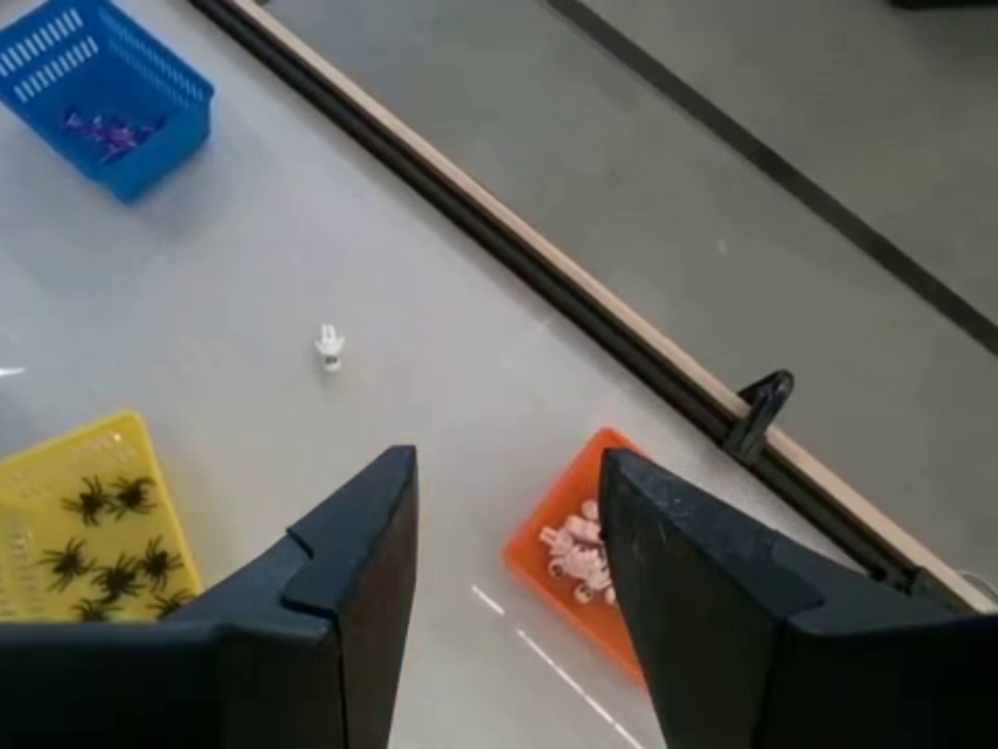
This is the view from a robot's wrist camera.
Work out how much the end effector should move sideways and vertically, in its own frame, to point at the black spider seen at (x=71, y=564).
Left: 26.0cm; down: 21.1cm.
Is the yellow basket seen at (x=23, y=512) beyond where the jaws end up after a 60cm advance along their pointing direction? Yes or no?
No.
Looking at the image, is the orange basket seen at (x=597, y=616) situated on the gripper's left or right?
Right.
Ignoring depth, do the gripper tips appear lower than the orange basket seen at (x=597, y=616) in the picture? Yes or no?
No.
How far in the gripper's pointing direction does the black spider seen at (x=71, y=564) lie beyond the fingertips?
About 26.3cm.
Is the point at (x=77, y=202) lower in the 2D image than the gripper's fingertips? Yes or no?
No.
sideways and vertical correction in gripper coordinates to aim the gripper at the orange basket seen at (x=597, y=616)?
Right: 8.1cm; down: 25.6cm.
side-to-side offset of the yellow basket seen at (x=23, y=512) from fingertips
Left: 29.1cm.
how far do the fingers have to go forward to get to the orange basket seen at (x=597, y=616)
About 26.9cm.
